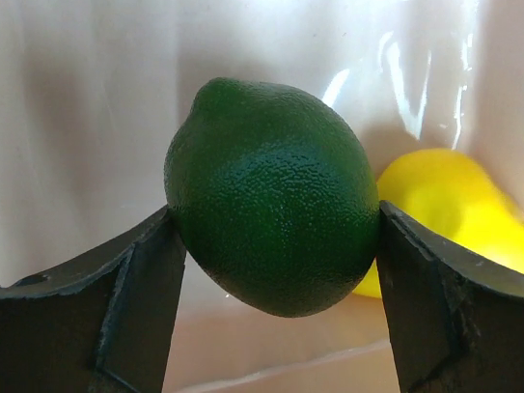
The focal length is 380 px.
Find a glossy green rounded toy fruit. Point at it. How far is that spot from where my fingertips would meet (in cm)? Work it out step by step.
Where the fingertips would meet: pixel (282, 210), depth ≈ 14.9 cm
Glossy green rounded toy fruit: pixel (271, 194), depth ≈ 9.9 cm
Forward = object depth - fingertip depth = 9.9 - 14.9 = -5.0 cm
Right of the fingertips ≈ -0.3 cm
Down from the fingertips ≈ -1.1 cm
Straight-line distance = √(forward² + right² + down²) = √((-5.0)² + (-0.3)² + (-1.1)²) = 5.1 cm
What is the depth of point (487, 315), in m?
0.064
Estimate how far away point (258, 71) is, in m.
0.166
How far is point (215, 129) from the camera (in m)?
0.107
